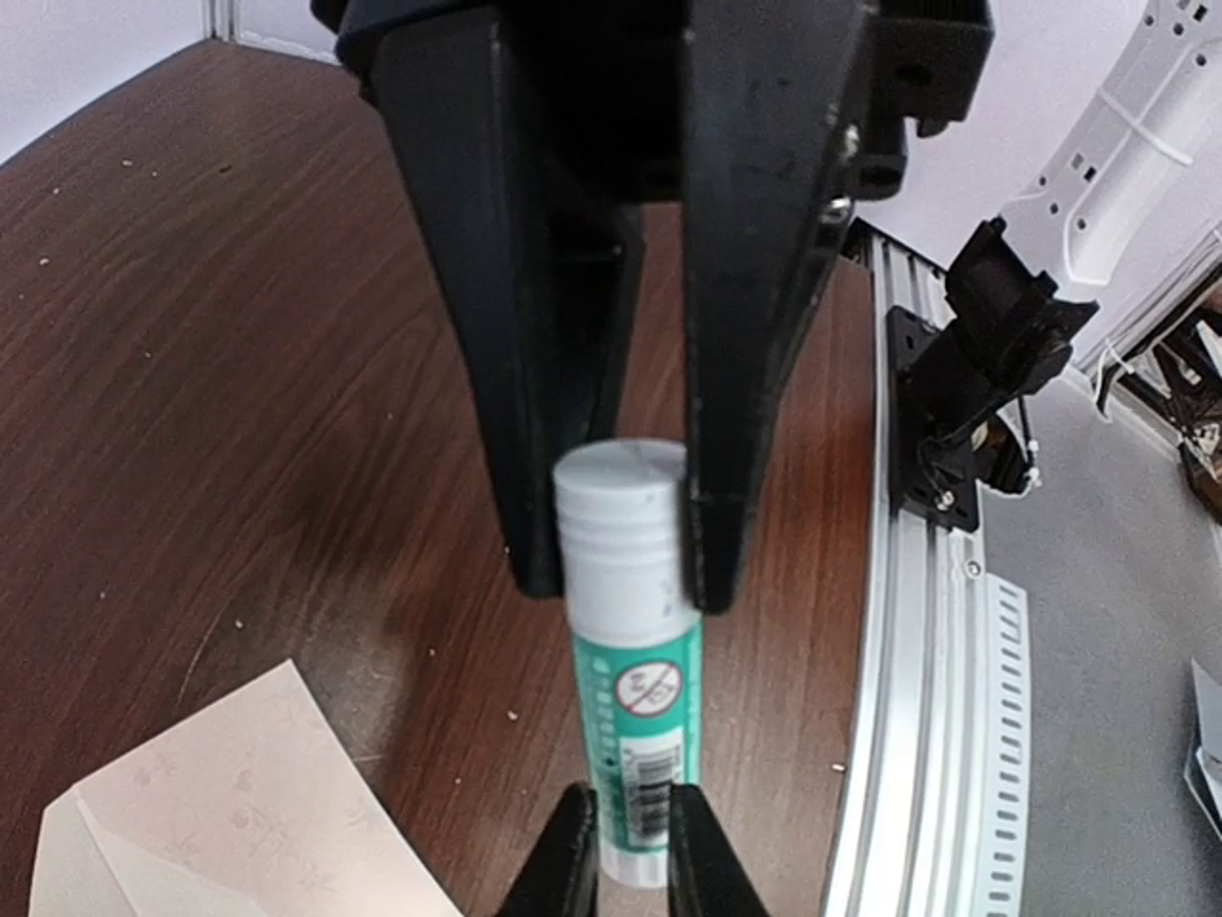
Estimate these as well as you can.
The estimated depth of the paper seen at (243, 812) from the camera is nineteen centimetres.
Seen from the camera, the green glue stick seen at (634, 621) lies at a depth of eight centimetres.
